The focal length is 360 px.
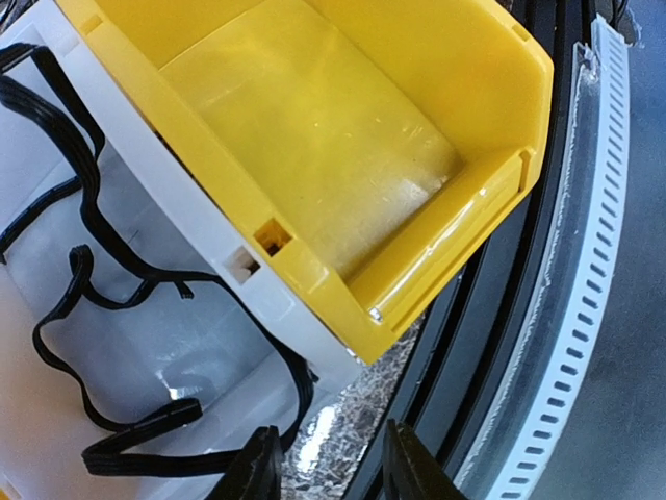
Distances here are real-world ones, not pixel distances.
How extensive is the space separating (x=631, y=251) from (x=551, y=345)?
0.340ft

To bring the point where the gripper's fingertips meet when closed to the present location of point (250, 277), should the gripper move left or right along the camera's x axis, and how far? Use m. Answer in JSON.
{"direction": "left", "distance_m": 0.019}

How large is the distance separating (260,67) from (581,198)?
0.20m

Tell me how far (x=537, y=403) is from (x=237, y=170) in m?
0.20

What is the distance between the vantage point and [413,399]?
16.4cm

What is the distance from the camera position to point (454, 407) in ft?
0.55

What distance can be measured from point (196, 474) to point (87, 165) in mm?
102

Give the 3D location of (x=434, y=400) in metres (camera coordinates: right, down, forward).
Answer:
(0.056, 0.076, 0.165)

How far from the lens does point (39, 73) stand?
145mm

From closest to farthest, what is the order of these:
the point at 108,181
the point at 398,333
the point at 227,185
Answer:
the point at 227,185, the point at 398,333, the point at 108,181

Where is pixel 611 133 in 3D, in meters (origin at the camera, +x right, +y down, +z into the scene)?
(0.210, -0.086, 0.193)

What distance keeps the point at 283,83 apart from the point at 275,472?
0.527 feet

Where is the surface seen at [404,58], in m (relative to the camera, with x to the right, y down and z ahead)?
(0.038, -0.091, 0.150)

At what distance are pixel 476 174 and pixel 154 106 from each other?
12.8 centimetres

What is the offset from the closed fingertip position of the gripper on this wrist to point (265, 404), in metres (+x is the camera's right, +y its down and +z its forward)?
(-0.022, -0.003, 0.018)

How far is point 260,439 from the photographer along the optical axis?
77 mm

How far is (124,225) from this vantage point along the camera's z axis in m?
0.15

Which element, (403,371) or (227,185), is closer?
(227,185)

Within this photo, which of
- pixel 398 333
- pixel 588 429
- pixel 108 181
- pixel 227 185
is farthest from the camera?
pixel 588 429

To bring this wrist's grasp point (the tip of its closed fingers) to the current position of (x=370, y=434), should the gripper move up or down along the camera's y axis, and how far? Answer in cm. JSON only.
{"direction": "down", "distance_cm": 3.7}

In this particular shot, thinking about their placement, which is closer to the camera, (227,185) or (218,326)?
(227,185)

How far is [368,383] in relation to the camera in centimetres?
16.1

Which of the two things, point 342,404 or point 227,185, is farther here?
point 342,404

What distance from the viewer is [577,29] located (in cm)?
19.9

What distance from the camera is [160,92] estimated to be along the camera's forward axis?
0.08 meters

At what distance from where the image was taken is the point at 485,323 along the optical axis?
0.561 ft

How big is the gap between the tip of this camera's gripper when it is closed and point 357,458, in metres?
0.08
